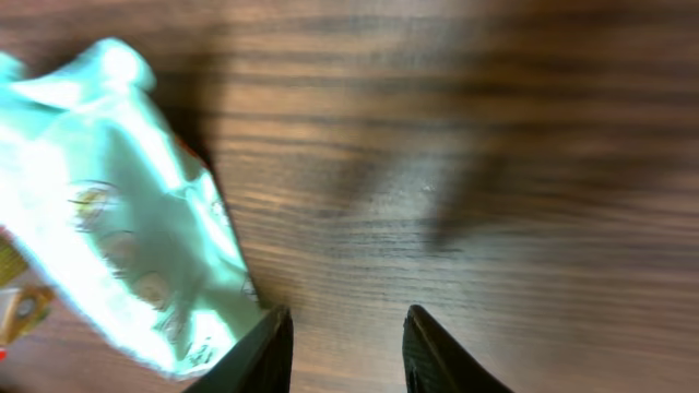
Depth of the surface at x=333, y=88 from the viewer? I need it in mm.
About 91 millimeters.
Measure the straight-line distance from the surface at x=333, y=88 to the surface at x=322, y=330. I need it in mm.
About 107 millimeters.
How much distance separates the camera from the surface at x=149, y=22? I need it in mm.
About 95 millimeters.
